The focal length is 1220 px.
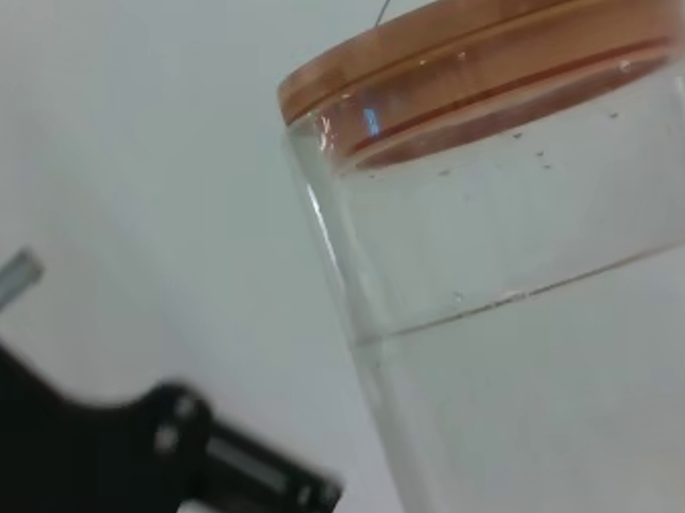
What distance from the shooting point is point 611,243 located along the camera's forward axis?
1.209ft

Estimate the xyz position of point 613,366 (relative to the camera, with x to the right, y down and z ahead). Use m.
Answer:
(0.080, 0.033, 0.369)

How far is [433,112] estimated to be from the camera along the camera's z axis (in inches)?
14.43

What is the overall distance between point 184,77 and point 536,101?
0.480 meters

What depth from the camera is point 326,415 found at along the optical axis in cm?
79.7

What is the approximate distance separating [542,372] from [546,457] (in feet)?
0.085

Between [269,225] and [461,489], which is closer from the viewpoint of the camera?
[461,489]

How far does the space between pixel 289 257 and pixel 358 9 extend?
17.4 cm

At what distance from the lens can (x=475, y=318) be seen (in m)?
0.378

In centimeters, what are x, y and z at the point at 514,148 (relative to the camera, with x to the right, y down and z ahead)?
(5.2, -3.3, 36.9)

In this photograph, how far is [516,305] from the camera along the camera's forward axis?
1.228ft

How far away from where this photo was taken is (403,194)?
1.255 ft

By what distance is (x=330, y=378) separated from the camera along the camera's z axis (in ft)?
2.576

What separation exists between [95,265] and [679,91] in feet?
2.069

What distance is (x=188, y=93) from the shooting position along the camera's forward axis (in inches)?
31.83

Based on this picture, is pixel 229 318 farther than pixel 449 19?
Yes

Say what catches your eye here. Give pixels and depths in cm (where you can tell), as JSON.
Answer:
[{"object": "wooden lid", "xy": [494, 35], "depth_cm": 35.3}, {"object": "water jug", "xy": [572, 388]}]
